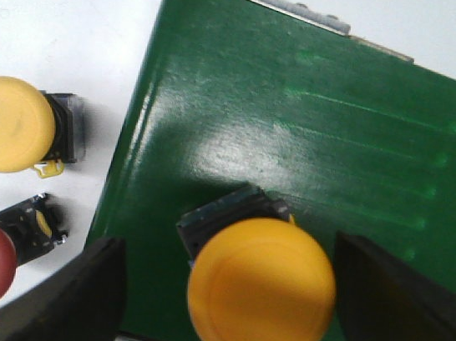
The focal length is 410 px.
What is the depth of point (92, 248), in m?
0.105
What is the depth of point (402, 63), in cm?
17.8
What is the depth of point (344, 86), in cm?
17.7
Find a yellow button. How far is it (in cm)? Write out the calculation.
Pixel: (260, 284)
Edges: (188, 293), (335, 293)
Size in pixels = 335 − 188 = 147 px
Real size ≈ 4.0 cm
Distance from the camera = focal length × real size ÷ size in pixels = 410 × 4.0 ÷ 147 = 11.2 cm
